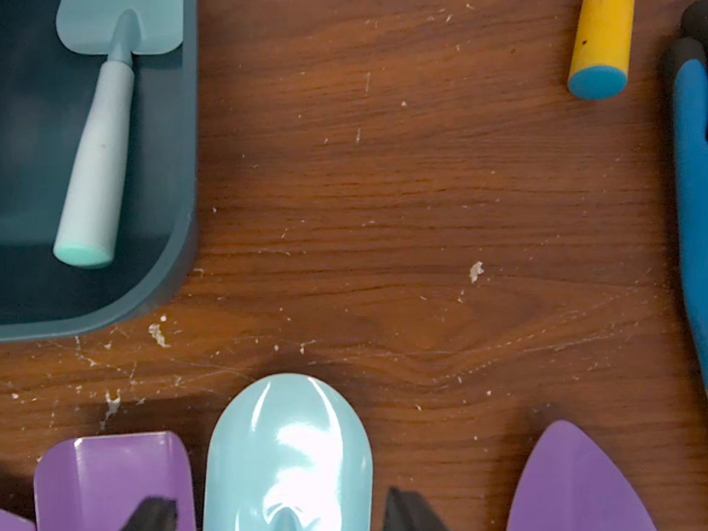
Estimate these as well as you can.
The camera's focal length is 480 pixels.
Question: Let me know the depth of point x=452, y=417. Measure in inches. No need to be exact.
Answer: Approximately 10 inches.

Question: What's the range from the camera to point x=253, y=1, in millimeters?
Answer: 276 millimeters.

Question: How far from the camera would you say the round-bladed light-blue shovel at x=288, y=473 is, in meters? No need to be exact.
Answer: Close to 0.22 meters.

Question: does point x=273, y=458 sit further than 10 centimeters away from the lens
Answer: Yes

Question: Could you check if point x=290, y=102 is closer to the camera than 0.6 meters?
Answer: Yes

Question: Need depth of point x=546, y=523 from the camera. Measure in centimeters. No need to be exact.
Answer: It's roughly 23 centimeters from the lens.

